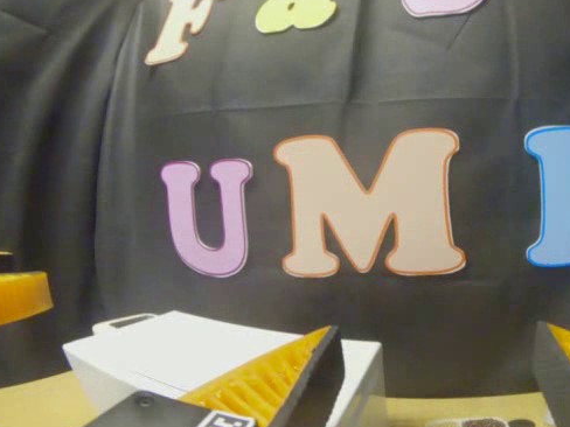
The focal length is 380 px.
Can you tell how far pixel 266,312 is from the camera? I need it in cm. 84.0 centimeters
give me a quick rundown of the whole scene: A dark fabric backdrop has colorful letter cutouts on it, some cut off by the frame. In front of it is a white box-like object on a light tan surface, with black and orange gripper parts in the foreground.
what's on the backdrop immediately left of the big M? It's a purple cutout of the letter U.
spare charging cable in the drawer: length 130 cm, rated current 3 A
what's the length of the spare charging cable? 130 cm
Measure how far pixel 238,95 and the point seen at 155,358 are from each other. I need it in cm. 67.2 centimeters
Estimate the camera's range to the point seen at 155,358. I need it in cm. 49.6 centimeters
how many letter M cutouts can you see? There is one letter M cutout.
